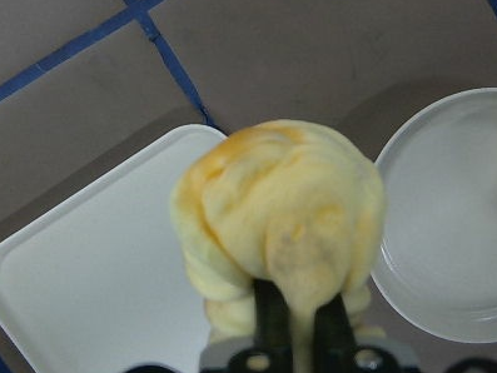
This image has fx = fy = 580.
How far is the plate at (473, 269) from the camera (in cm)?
46.4
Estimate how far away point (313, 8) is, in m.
0.445
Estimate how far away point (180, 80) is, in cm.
44.2
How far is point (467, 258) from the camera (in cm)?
46.8
